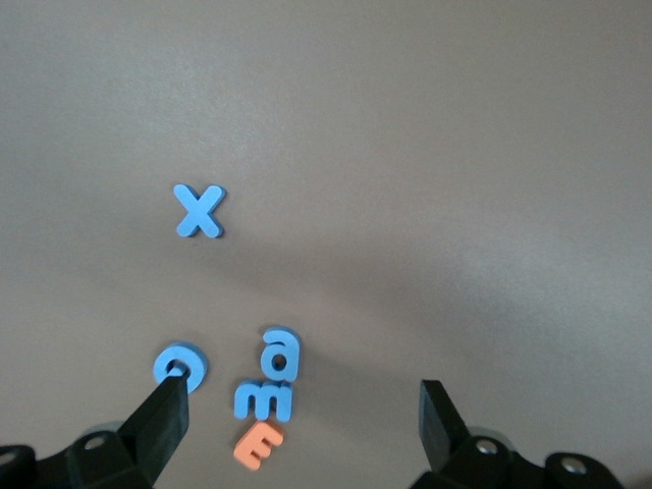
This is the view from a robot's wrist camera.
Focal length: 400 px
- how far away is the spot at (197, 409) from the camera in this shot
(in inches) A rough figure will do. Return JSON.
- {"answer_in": 10}
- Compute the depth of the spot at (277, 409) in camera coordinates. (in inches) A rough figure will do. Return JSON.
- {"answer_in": 10}
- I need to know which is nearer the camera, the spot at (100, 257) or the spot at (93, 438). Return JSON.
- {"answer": "spot at (93, 438)"}
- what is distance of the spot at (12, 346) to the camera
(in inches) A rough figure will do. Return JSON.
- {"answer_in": 10}
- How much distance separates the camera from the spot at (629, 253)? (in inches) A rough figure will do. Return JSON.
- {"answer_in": 10}
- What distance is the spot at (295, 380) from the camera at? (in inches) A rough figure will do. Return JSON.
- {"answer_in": 10}
